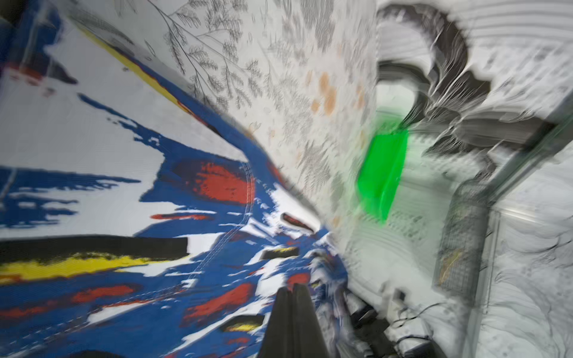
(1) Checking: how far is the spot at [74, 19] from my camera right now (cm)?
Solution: Somewhere near 10 centimetres.
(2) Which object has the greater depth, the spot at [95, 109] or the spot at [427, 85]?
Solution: I think the spot at [427, 85].
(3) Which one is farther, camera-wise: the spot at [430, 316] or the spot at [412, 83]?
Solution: The spot at [430, 316] is further away.
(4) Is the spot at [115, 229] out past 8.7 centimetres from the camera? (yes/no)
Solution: Yes
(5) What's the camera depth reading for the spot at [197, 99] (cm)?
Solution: Roughly 17 centimetres from the viewpoint.
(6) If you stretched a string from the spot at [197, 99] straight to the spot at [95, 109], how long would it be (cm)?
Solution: The distance is about 8 centimetres.
